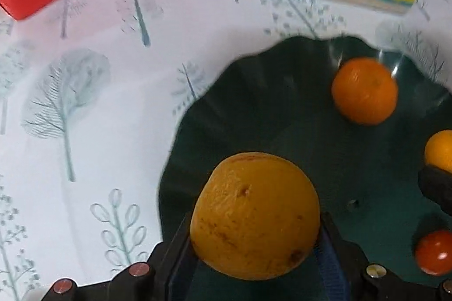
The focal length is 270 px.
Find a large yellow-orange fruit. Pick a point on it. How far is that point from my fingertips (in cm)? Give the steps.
Where the fingertips would meet: pixel (253, 221), depth ≈ 13.1 cm
Large yellow-orange fruit: pixel (254, 226), depth ≈ 8.9 cm
Ahead = object depth - fingertip depth = 8.9 - 13.1 = -4.2 cm
Right of the fingertips ≈ 0.0 cm
Down from the fingertips ≈ -0.9 cm
Distance = √(ahead² + right² + down²) = √((-4.2)² + 0.0² + (-0.9)²) = 4.3 cm
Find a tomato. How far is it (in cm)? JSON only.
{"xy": [439, 250], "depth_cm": 13.4}
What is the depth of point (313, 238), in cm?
10.1
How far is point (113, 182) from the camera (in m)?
0.167
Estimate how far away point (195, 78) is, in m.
0.193
